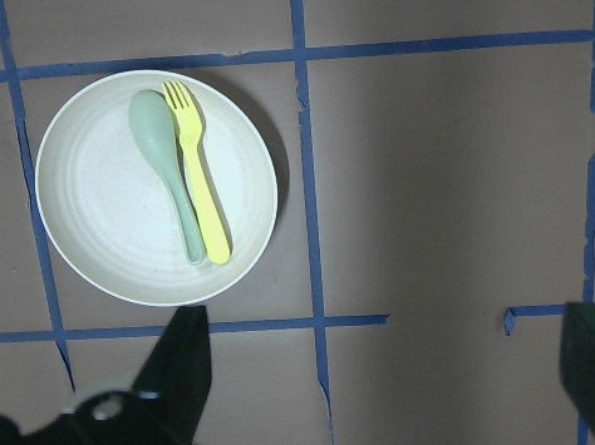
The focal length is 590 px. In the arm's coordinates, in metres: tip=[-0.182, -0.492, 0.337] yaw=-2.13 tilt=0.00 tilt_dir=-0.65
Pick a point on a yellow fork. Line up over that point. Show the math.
Yellow fork: at (200, 179)
Going straight down, the gripper lands at: (364, 140)
Gap right in the picture ≈ -0.138 m
Gap up in the picture ≈ -0.031 m
Picture right, in the arm's axes = (cos(yaw), sin(yaw)) = (cos(-2.13), sin(-2.13)) = (-0.531, -0.848)
Picture up, in the arm's axes = (-sin(yaw), cos(yaw)) = (0.848, -0.531)
Move = gap right × picture right + gap up × picture up = -0.138 × (-0.531, -0.848) + (-0.031) × (0.848, -0.531) = (0.047, 0.133) m
Target = tip + move = (-0.182, -0.492) + (0.047, 0.133) = (-0.135, -0.359) m
Distance to move = √(0.047² + 0.133²) = 0.141 m
Lined up already (within 0.02 m)? 0.141 ≥ 0.02, so no
